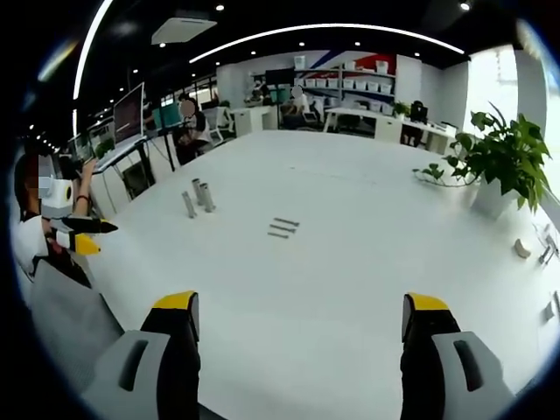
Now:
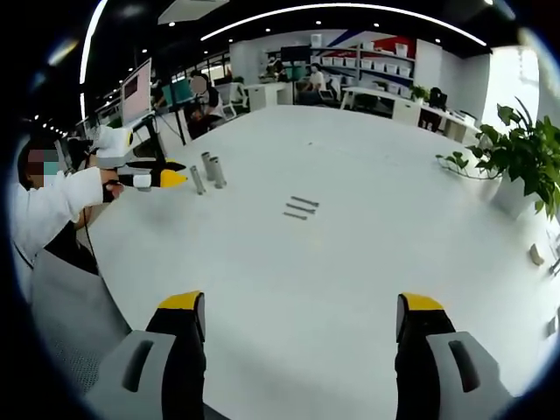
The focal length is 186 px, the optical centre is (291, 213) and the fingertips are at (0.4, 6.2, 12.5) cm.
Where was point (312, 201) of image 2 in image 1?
[293, 222]
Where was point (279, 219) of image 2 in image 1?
[264, 239]
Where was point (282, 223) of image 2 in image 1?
[266, 243]
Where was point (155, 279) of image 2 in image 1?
[151, 294]
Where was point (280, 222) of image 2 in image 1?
[264, 243]
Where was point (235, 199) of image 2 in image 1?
[223, 221]
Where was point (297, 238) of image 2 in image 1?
[281, 255]
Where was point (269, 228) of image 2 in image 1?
[254, 247]
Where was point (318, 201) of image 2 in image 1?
[299, 221]
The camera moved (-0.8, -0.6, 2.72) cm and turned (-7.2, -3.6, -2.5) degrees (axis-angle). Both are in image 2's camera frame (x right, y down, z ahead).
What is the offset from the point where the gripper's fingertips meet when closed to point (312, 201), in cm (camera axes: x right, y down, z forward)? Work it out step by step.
Match in image 1: (293, 222)
Lens distortion: small
Without the rotation = (293, 222) rotated by (7.2, 3.6, 2.5) degrees = (305, 199)
Shift in x = 305 - 312 = -7 px, too small to triangulate
Depth by eye ~ 32.1 cm
Right of the camera ~ 3.8 cm
Down from the camera ~ -2.1 cm
Offset = (right, down, depth) - fingertips = (3.8, -2.1, 32.1) - (0.4, 6.2, 12.5) = (3.4, -8.3, 19.6) cm
Between the fingers? no
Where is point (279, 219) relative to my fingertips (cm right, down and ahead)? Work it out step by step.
Match in image 1: (264, 239)
Lens distortion: small
Without the rotation = (264, 239) rotated by (7.2, 3.6, 2.5) degrees = (275, 214)
Shift in y = 214 - 219 = -5 px, too small to triangulate
Depth by eye ~ 29.4 cm
Right of the camera = (x - centre x) * depth / focal length = (279 - 291) * 29.4 / 186 = -1.9 cm
Down from the camera = (y - centre y) * depth / focal length = (219 - 213) * 29.4 / 186 = 0.9 cm
Offset = (right, down, depth) - fingertips = (-1.9, 0.9, 29.4) - (0.4, 6.2, 12.5) = (-2.3, -5.3, 16.9) cm
Between the fingers? no
